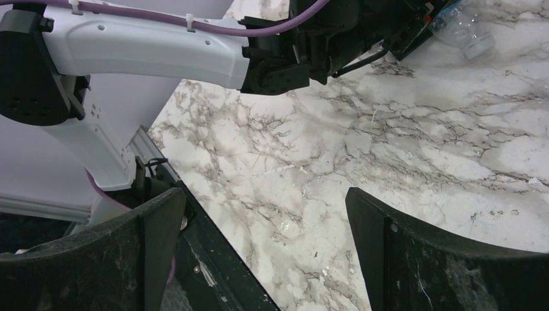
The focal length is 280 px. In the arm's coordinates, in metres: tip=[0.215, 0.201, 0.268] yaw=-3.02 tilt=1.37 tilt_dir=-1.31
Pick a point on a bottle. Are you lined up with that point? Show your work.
Bottle: at (458, 26)
Going straight down, the gripper lands at: (386, 246)
Error right in the picture ≈ 0.150 m
Error up in the picture ≈ 0.276 m
Picture right, in the arm's axes = (cos(yaw), sin(yaw)) = (cos(-3.02), sin(-3.02)) = (-0.993, -0.121)
Picture up, in the arm's axes = (-sin(yaw), cos(yaw)) = (0.121, -0.993)
Move = error right × picture right + error up × picture up = 0.150 × (-0.993, -0.121) + 0.276 × (0.121, -0.993) = (-0.116, -0.292) m
Target = tip + move = (0.215, 0.201) + (-0.116, -0.292) = (0.099, -0.091) m
Distance to move = √((-0.116)² + (-0.292)²) = 0.314 m
Lined up (within 0.02 m)? 0.314 ≥ 0.02, so no
